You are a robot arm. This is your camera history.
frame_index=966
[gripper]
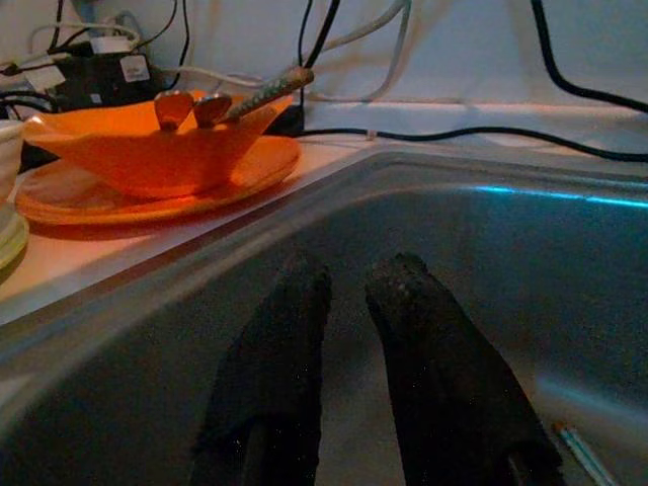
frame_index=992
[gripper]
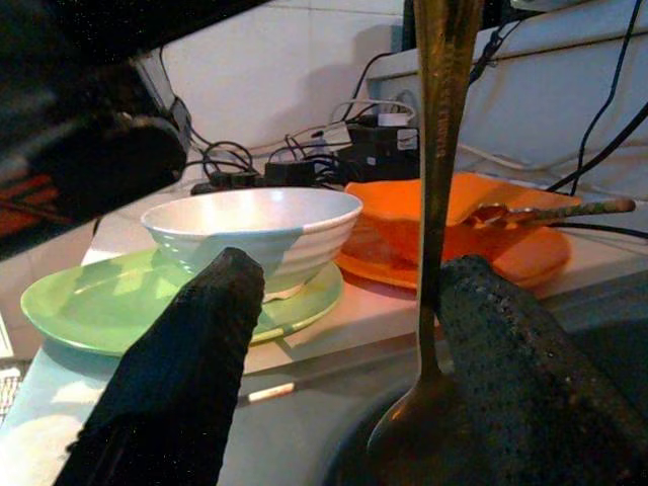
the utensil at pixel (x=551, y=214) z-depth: 25.9 cm
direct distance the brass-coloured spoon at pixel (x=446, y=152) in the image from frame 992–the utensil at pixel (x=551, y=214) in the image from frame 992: 21.9 cm
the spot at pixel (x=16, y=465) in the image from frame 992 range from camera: 17.6 cm
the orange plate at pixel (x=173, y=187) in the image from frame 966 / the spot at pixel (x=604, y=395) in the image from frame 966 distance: 35.2 cm
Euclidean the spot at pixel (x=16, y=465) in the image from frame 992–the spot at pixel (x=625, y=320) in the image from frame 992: 35.7 cm
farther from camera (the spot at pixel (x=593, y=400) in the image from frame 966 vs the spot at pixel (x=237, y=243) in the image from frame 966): the spot at pixel (x=593, y=400) in the image from frame 966
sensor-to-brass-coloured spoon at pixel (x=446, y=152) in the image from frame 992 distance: 7.8 cm
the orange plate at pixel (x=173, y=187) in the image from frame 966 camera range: 29.1 cm
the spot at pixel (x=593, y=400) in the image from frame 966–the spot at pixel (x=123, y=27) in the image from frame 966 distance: 77.4 cm
